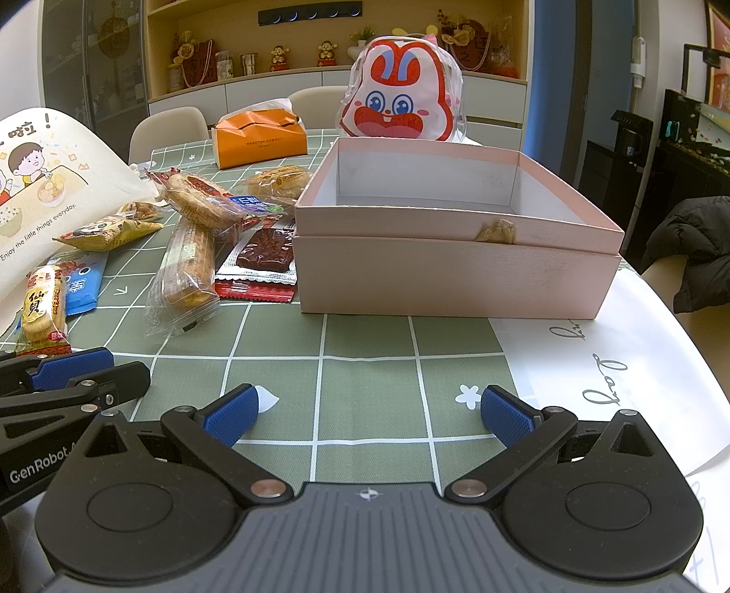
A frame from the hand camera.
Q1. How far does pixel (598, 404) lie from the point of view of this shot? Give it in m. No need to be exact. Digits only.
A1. 0.15

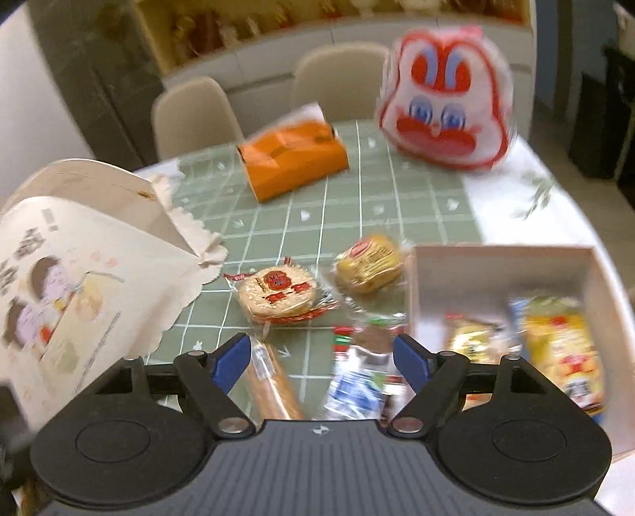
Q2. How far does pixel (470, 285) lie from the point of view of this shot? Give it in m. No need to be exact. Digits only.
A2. 0.25

